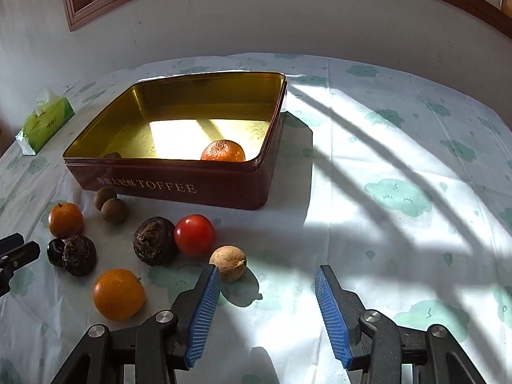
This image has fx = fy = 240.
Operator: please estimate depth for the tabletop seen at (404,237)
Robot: 174 mm
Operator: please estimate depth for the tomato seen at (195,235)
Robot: 159 mm
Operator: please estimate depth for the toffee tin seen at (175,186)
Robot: 190 mm
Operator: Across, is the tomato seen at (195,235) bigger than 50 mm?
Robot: No
